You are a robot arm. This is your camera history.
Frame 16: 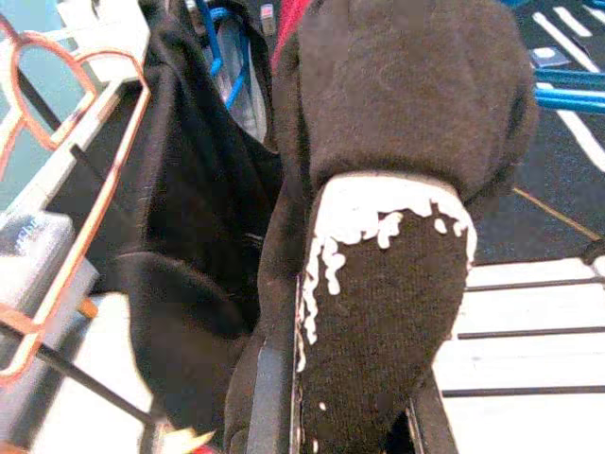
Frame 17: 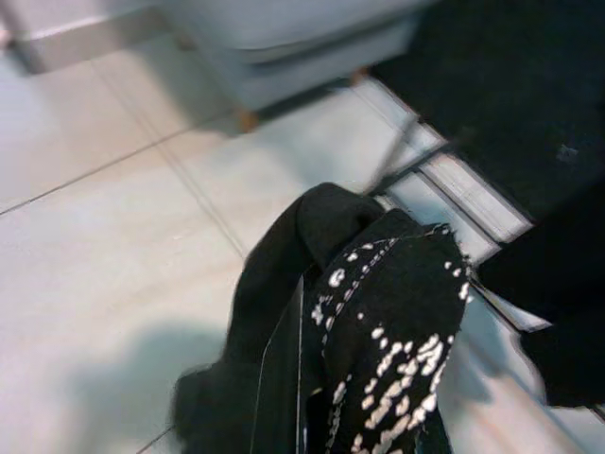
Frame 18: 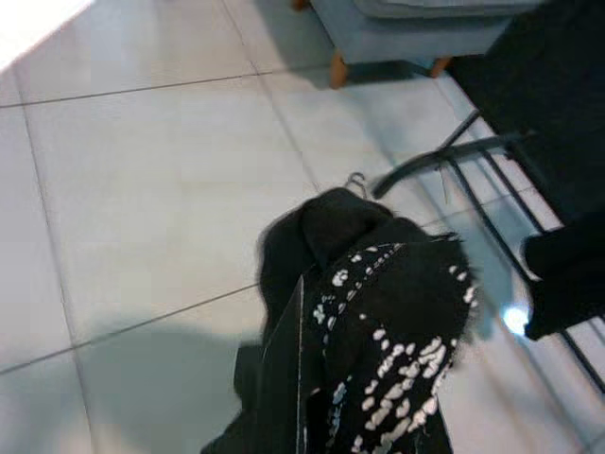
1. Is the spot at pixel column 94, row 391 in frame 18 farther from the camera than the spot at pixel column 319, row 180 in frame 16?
Yes
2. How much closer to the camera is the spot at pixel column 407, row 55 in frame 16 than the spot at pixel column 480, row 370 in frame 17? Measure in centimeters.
68.6 cm
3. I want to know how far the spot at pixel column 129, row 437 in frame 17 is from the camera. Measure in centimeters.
62.6 cm
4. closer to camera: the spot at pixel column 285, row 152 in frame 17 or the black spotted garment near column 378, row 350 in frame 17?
The black spotted garment near column 378, row 350 in frame 17
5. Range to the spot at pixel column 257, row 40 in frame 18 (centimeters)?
110.1 cm
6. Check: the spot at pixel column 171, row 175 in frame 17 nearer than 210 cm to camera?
Yes
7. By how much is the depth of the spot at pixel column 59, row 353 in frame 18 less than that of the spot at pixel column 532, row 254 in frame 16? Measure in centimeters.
37.0 cm
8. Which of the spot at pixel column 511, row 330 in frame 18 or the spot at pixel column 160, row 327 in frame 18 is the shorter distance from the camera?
The spot at pixel column 160, row 327 in frame 18
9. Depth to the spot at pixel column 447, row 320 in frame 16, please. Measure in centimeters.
6.0 cm
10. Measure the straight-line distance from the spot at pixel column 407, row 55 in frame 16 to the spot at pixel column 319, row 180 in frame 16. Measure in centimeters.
2.5 cm
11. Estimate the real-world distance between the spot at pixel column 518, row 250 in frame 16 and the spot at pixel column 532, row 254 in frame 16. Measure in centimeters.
3.6 cm
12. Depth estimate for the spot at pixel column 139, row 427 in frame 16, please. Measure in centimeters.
84.8 cm
